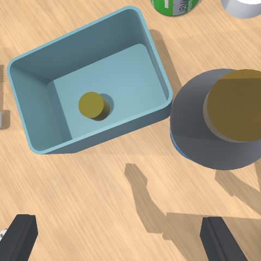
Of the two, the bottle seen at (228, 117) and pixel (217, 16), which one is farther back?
pixel (217, 16)
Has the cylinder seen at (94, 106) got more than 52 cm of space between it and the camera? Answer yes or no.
no
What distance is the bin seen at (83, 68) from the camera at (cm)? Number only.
27.5
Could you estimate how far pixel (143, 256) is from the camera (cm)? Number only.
25.4
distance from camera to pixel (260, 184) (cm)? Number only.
24.3
